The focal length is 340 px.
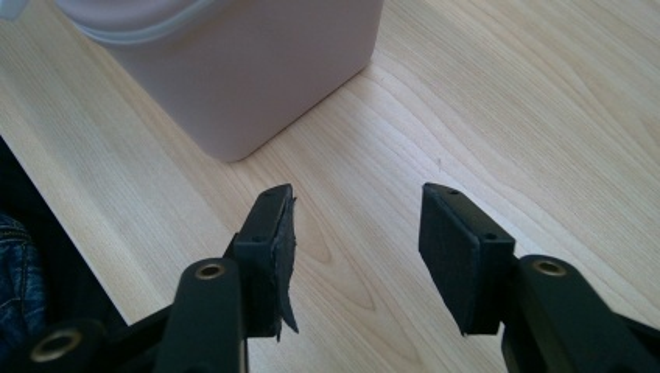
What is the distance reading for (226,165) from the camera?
0.773ft

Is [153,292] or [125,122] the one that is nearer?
[153,292]

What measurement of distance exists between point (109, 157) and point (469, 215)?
0.814 ft

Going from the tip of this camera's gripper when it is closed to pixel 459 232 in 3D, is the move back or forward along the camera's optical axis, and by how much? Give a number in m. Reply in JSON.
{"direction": "back", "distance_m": 0.035}

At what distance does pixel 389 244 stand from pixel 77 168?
0.733ft

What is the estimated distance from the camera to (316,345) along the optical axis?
0.658ft

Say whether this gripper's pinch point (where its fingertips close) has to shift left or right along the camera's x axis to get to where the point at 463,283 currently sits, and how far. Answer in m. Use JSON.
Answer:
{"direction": "right", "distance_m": 0.022}

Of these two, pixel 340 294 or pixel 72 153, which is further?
pixel 72 153

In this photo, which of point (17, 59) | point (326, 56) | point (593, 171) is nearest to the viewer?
point (326, 56)

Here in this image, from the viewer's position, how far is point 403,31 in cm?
26.9

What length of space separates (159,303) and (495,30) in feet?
1.039

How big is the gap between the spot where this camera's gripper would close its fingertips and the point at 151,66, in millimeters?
94

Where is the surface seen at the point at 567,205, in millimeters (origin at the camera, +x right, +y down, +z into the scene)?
(160, 13, 225)

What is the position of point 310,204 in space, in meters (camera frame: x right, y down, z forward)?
(-0.013, 0.012, 0.227)

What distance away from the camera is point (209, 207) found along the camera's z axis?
0.227 meters

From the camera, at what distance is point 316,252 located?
0.217m

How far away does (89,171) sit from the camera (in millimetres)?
236

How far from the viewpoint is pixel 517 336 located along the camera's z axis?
66 mm

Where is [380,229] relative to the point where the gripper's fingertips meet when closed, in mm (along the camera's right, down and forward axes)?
(25, 22, 109)

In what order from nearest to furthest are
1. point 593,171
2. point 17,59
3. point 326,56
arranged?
point 326,56, point 593,171, point 17,59

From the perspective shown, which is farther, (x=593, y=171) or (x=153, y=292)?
(x=593, y=171)

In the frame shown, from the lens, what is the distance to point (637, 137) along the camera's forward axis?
241mm

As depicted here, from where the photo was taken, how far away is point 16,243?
22.1cm

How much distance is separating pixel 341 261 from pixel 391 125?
0.340ft

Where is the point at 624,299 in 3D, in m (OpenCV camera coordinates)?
(0.182, 0.070, 0.207)

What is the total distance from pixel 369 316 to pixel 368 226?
0.056 meters
